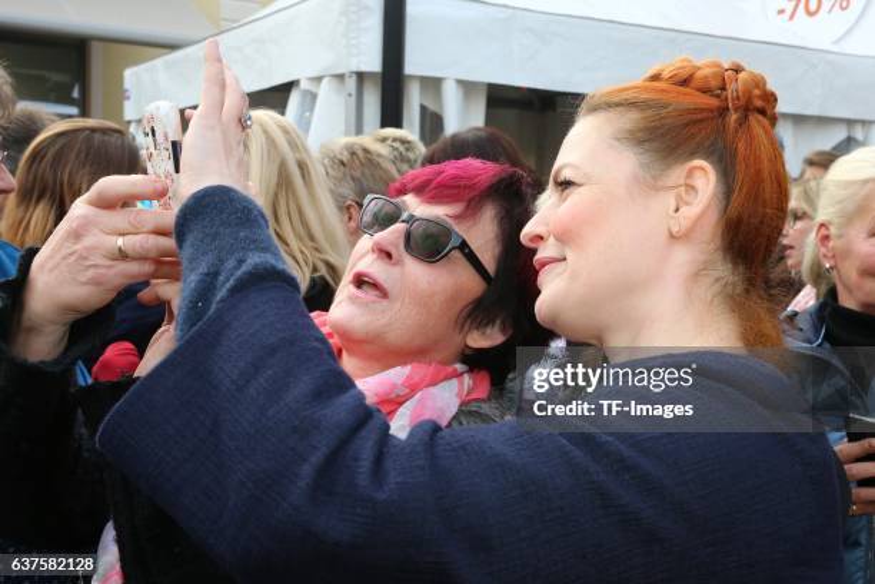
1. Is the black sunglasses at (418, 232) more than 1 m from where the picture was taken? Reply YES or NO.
YES.
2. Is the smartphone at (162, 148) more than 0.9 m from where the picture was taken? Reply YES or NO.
YES.
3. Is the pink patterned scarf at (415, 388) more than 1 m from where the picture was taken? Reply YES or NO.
YES.
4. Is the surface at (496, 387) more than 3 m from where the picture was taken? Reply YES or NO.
NO.
